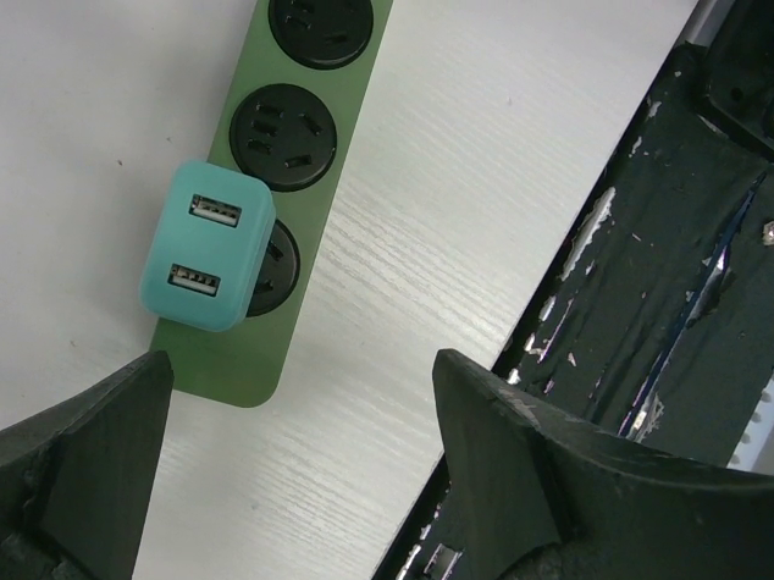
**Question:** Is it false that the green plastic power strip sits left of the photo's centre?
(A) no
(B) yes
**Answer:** (A) no

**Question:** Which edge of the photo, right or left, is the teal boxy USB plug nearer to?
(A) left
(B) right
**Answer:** (A) left

